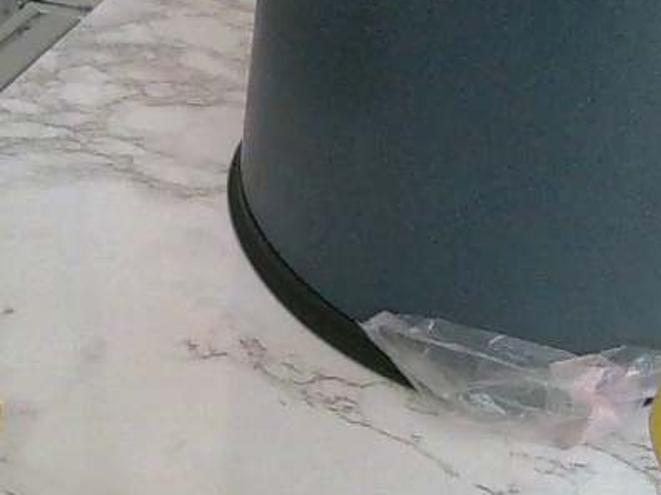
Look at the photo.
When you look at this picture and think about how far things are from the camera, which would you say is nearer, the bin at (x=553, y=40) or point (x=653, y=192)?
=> the bin at (x=553, y=40)
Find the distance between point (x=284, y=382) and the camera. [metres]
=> 0.229 metres
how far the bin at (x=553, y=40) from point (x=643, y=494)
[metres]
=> 0.155 metres
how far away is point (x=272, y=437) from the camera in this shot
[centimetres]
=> 21.4 centimetres
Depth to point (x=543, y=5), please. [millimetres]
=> 141 millimetres
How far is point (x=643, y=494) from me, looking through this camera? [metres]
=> 0.220 metres
